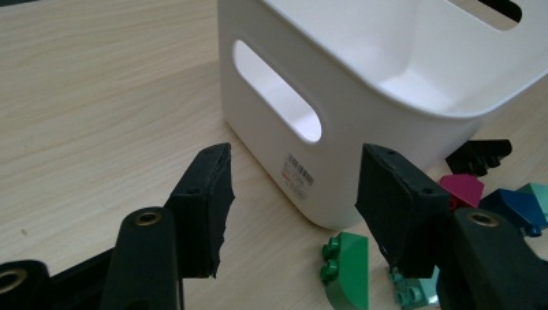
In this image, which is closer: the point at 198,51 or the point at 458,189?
The point at 458,189.
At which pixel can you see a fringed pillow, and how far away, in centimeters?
I can't answer that: there isn't a fringed pillow in the photo.
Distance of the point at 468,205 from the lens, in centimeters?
About 23 centimetres.
